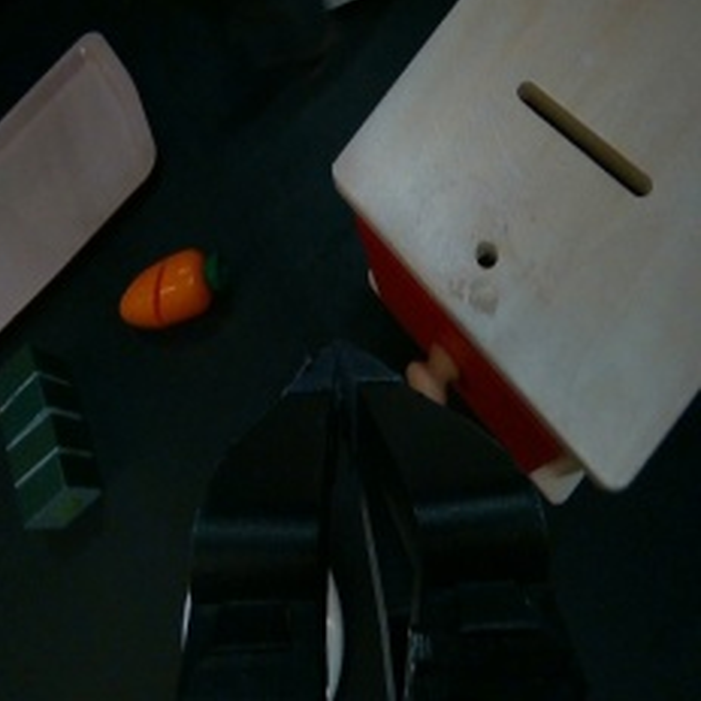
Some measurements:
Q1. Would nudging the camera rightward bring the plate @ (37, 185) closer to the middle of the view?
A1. No

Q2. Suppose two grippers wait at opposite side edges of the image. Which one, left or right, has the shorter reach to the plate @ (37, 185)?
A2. Left

